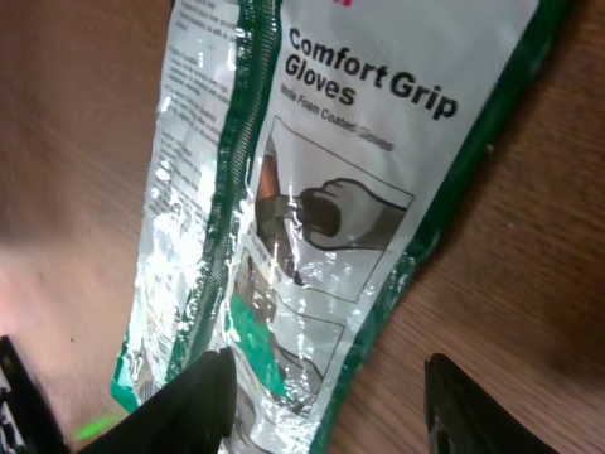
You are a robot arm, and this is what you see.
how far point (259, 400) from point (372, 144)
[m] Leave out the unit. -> 0.102
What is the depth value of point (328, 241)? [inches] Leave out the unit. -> 4.6
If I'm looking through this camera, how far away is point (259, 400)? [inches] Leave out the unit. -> 5.9
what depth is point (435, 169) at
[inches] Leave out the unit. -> 3.9
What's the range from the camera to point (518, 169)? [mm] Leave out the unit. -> 93
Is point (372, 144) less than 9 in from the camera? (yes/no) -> yes
